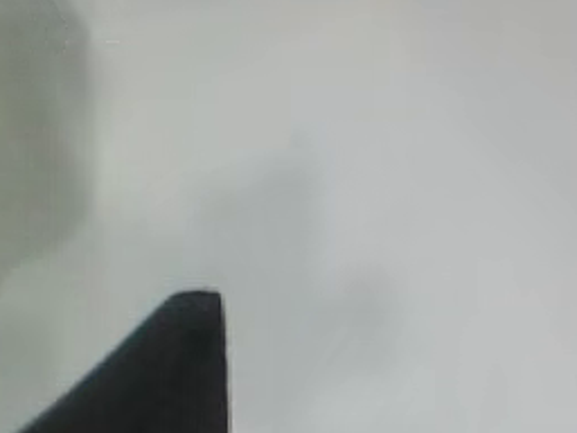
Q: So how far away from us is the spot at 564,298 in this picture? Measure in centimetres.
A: 29.8 cm
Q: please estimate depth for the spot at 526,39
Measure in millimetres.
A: 309 mm
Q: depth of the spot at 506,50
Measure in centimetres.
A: 31.1 cm
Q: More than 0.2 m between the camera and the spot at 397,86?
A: yes
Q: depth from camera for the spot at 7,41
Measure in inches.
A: 14.0 in
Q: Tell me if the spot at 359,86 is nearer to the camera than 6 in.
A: no
